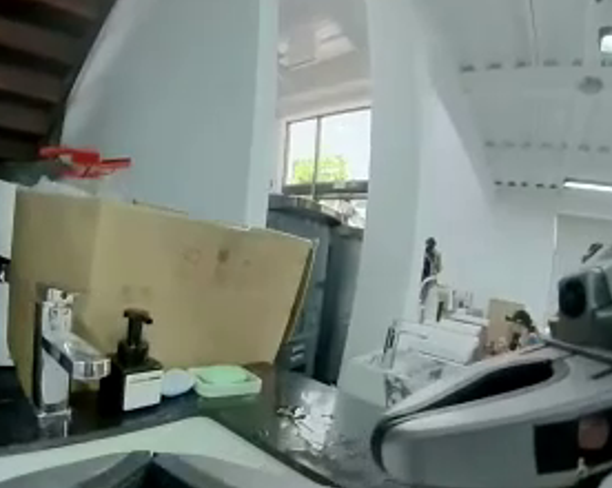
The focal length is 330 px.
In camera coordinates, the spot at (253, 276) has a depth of 64.6 cm.
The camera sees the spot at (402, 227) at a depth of 161.4 cm.
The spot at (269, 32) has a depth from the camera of 103.8 cm.
